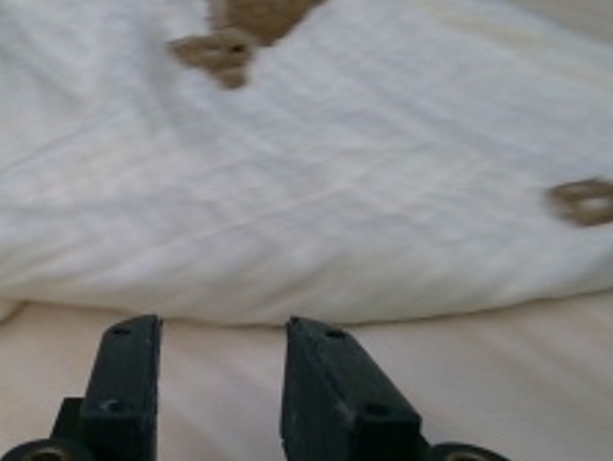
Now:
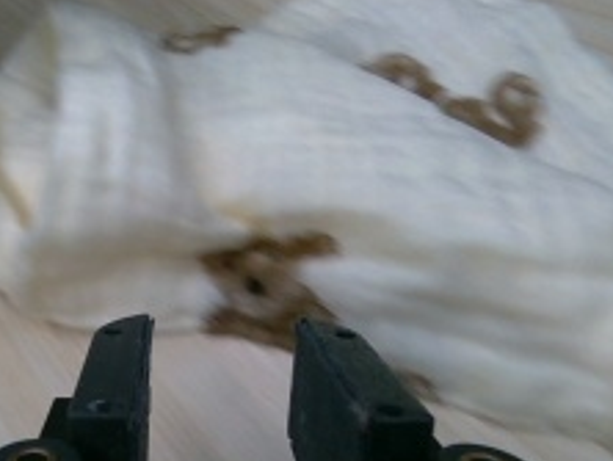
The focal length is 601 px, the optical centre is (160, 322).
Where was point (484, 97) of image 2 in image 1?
[204, 30]
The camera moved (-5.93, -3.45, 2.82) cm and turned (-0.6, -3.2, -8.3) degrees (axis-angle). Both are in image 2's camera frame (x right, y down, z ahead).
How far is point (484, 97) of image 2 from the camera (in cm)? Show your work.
In image 1: (204, 30)
Lens distortion: small
Without the rotation = (204, 30) rotated by (0.6, 3.2, 8.3) degrees = (281, 32)
Parallax in x = 281 - 484 = -203 px
Pixels from centre = 281 - 160 = 121 px
Depth = (focal length · move right - pixels from centre · move ahead) / parallax = (601 · (-5.93) - 121 · 2.82) / (-203) = (-3563.93 - 341.22) / (-203) = -3905.15 / (-203) = 19.2 cm
